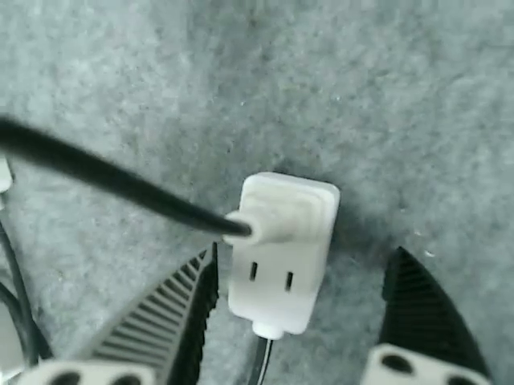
In real life, the white plug at pixel [290, 212] is about 5.1 cm long.
Width-wise, the white plug at pixel [290, 212] comes in at 2.8 cm.
From the lens, the white plug at pixel [290, 212] is about 10.5 cm away.
